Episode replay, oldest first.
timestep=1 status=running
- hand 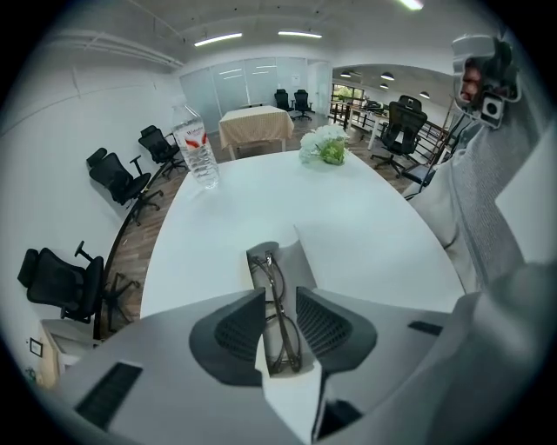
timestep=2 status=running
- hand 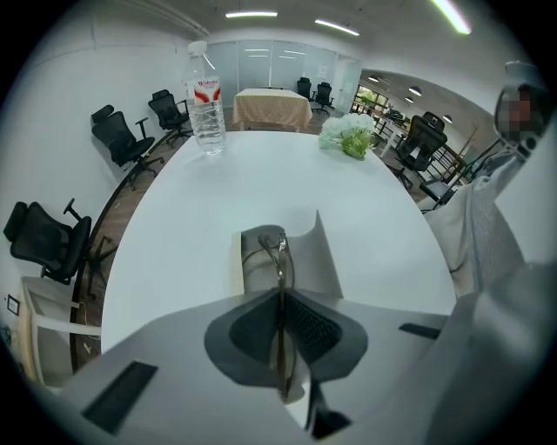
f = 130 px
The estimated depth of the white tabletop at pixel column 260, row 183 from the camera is 215 millimetres.
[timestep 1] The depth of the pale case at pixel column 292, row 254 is 196 millimetres.
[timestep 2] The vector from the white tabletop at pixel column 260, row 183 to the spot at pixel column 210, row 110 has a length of 171 millimetres.
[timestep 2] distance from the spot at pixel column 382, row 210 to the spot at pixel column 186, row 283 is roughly 314 millimetres
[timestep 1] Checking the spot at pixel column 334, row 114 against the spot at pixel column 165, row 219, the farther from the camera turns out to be the spot at pixel column 334, row 114.
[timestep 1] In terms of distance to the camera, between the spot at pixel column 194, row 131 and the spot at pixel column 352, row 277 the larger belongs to the spot at pixel column 194, row 131.
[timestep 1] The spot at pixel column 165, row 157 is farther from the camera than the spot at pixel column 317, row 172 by 1568 millimetres.
